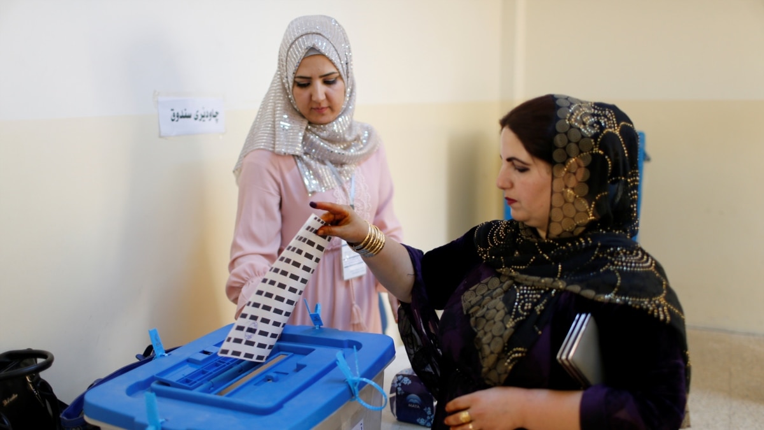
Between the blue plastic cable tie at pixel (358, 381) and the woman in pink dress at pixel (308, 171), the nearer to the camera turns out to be the blue plastic cable tie.
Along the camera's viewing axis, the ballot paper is 1.8m out.
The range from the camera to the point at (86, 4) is 2.3m.
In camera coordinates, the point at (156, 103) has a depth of 2.5m.
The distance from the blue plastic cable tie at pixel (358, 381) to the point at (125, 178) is 1.1m.
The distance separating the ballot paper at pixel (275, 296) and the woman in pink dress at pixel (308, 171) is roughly 0.7m.
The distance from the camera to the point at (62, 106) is 2.2m.
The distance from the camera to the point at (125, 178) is 2.4m.
